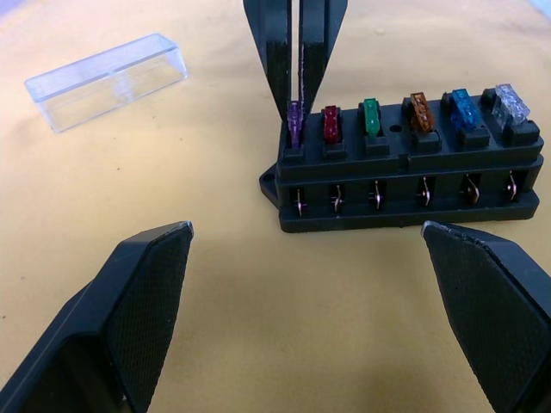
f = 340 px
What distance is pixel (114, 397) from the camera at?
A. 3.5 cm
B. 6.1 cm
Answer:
B
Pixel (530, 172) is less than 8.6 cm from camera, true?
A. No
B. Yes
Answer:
A
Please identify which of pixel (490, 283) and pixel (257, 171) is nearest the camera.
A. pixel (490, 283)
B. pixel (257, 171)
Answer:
A
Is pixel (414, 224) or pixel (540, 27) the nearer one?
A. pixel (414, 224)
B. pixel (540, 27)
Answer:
A
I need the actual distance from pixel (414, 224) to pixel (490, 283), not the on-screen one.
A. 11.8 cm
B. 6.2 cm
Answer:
B
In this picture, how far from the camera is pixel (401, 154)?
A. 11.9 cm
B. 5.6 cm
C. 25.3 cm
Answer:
A
